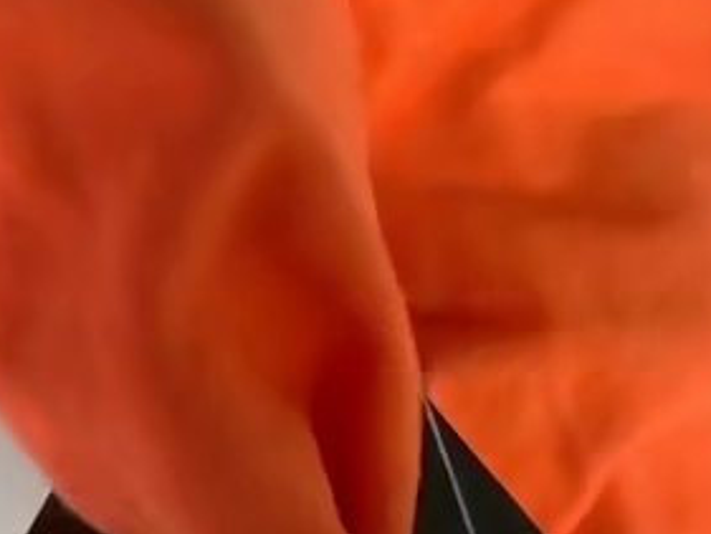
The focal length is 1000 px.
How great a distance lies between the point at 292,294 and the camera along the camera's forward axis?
0.06 meters

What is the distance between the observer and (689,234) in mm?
119

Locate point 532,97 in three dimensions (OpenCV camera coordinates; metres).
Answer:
(0.019, -0.019, 0.114)

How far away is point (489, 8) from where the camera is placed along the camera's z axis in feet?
0.37

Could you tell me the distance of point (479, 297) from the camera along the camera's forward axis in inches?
4.15

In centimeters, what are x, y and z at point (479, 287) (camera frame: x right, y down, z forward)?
(1.2, 0.2, 10.6)

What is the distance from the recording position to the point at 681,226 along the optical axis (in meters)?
0.12

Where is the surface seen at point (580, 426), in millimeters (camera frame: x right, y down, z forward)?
(22, 16, 105)

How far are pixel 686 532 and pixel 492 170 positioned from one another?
0.04 metres

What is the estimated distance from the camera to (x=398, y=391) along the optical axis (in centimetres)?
6.6

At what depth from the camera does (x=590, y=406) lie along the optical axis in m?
0.11

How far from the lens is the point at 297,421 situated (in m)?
0.06

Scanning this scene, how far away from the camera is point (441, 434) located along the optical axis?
0.228ft
